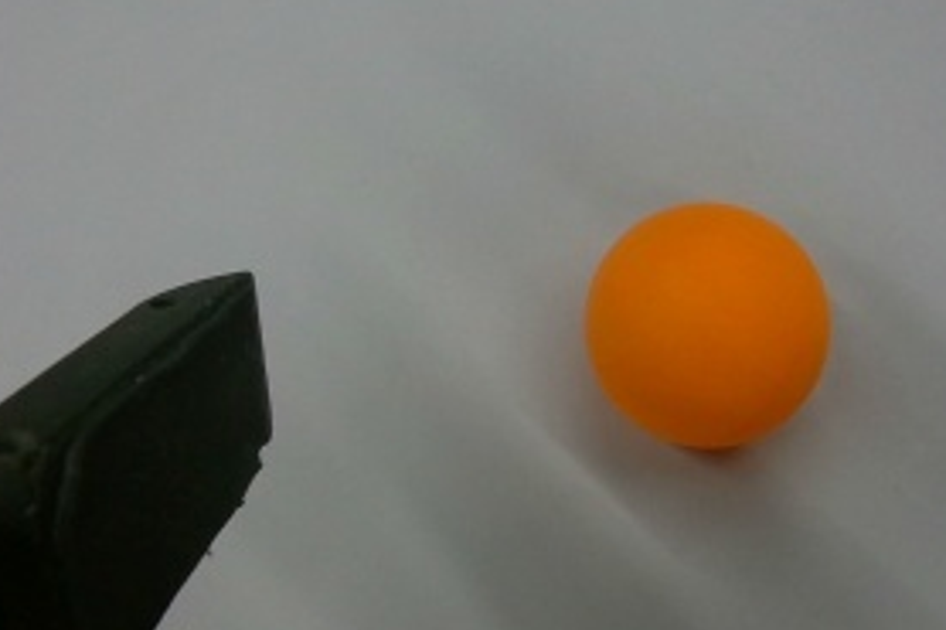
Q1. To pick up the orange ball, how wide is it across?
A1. About 1.5 inches

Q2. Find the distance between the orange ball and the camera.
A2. About 4.2 inches

